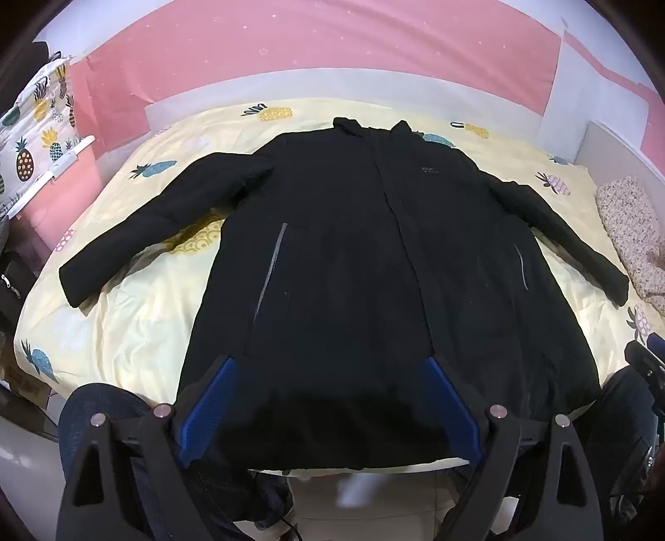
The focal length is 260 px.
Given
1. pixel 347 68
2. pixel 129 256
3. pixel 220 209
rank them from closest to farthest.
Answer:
pixel 129 256, pixel 220 209, pixel 347 68

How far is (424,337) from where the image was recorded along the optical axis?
0.225 m

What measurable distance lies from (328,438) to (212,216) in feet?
1.188

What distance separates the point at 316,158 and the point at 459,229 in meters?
0.291

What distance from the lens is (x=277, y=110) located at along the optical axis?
2.309 feet

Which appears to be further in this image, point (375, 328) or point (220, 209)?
point (220, 209)

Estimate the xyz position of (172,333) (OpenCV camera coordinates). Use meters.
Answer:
(-0.180, 0.056, 0.252)

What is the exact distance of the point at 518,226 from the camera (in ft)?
1.170

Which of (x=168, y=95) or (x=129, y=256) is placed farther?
(x=168, y=95)

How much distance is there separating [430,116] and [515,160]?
0.357 metres

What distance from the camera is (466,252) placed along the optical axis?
0.988 feet

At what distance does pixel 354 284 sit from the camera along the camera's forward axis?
0.883ft

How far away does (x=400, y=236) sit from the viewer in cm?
31.5

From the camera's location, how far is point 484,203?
0.393m

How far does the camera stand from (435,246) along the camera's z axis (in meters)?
0.304

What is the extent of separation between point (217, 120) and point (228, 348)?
2.745 feet

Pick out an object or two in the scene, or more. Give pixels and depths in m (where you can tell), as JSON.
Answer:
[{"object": "pink wall", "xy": [333, 50]}, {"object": "yellow pineapple bedspread", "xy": [137, 316], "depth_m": 0.259}, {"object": "large black jacket", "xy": [341, 258], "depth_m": 0.293}, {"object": "pineapple-print cloth", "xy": [38, 121]}]

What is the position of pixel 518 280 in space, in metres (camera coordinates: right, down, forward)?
(0.260, -0.006, 0.280)
